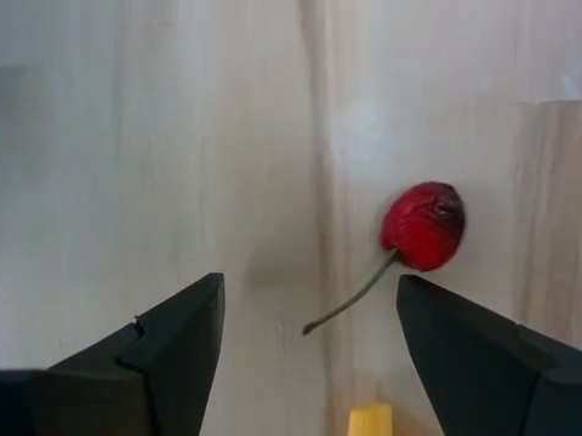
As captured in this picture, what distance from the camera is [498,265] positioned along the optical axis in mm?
123

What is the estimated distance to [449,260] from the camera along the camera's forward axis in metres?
0.114

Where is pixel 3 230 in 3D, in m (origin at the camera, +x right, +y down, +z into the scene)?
(-0.091, 0.004, 0.119)

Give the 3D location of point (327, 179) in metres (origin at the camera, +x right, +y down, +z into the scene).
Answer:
(0.011, -0.012, 0.120)

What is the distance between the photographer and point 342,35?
0.117 metres

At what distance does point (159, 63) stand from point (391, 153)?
0.075 metres

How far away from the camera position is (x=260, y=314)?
0.122 meters

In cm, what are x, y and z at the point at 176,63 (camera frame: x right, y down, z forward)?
(-3.5, -4.6, 11.7)

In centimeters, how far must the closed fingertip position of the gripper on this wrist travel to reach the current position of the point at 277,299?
1.7

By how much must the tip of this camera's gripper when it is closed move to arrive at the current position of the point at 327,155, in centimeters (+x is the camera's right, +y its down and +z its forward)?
(0.5, -3.9, 1.0)

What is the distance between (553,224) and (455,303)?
0.060 m

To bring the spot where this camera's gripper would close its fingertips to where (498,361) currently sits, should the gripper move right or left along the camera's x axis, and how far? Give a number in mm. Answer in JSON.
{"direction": "right", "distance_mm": 29}

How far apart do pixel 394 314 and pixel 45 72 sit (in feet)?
0.428

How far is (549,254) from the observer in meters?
0.123

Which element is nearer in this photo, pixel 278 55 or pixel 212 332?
pixel 212 332

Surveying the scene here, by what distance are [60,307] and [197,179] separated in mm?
60

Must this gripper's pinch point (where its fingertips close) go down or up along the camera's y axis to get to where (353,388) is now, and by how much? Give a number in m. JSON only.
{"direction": "down", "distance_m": 0.034}

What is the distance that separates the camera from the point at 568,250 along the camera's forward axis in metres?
0.123

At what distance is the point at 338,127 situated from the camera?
119 millimetres

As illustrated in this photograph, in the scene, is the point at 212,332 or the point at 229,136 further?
the point at 229,136

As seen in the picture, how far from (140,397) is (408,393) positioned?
96mm

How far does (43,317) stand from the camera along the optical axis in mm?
121

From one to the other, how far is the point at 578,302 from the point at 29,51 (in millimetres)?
185

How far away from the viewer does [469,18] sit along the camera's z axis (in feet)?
0.385

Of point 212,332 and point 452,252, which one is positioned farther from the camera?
point 452,252
